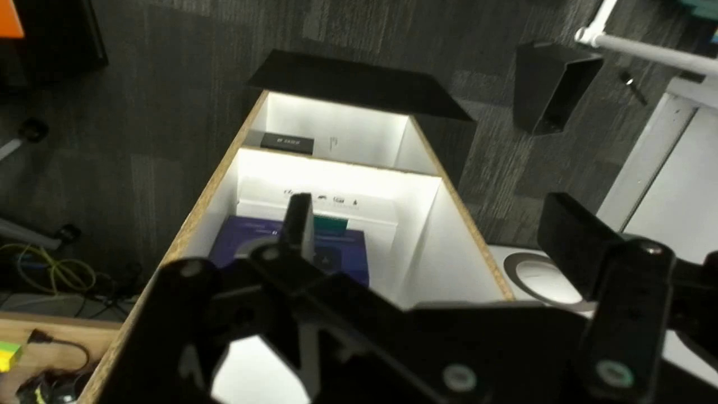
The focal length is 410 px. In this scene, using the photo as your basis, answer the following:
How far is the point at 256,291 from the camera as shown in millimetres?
103

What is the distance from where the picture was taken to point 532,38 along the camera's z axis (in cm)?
132.4

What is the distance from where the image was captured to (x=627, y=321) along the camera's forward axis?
0.08 meters

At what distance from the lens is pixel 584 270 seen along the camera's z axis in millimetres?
132
